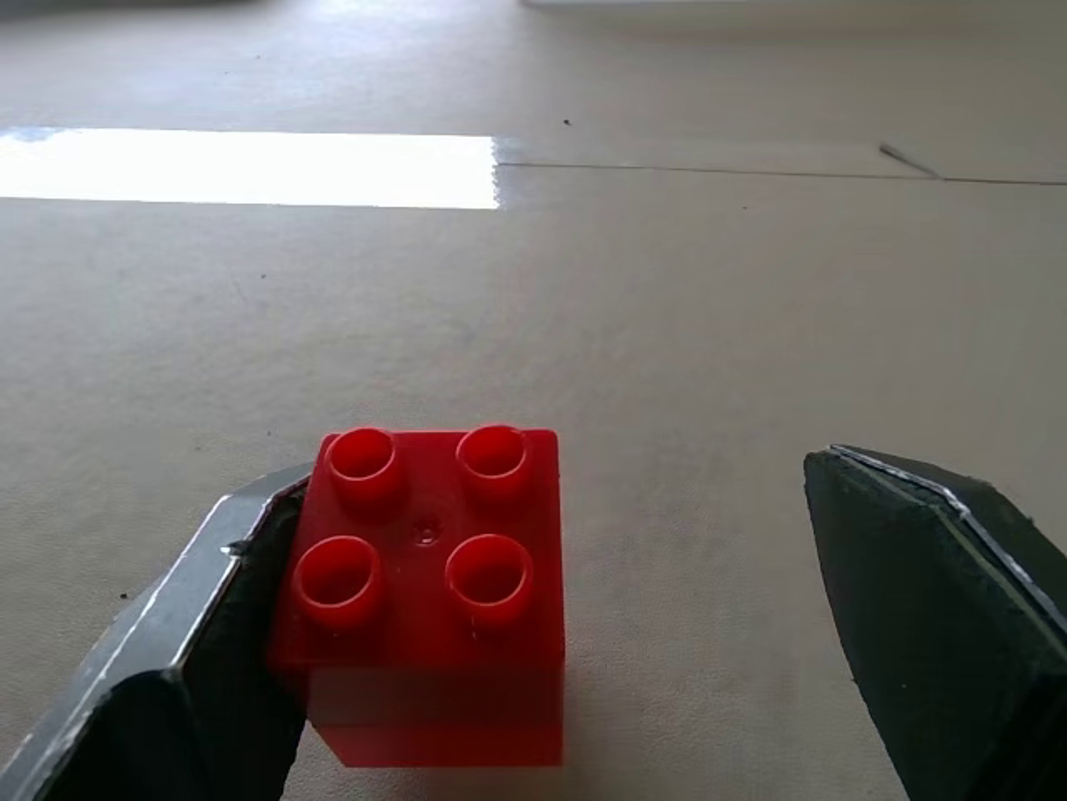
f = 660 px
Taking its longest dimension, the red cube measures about 45 mm.
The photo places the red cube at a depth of 70 mm.
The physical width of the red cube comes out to 32 mm.
